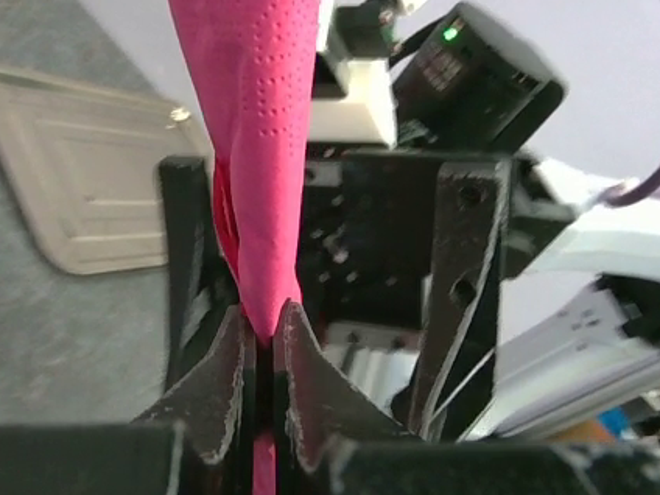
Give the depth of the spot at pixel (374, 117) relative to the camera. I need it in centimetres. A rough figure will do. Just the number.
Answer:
24
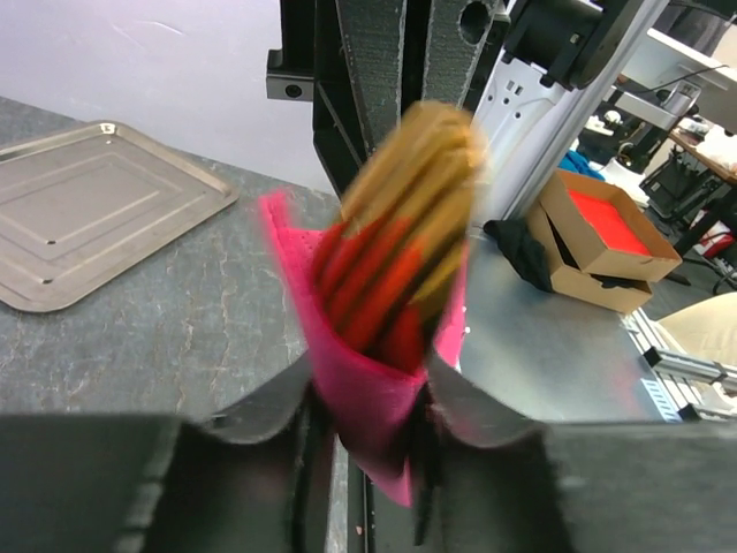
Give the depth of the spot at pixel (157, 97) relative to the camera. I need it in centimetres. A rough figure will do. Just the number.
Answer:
71
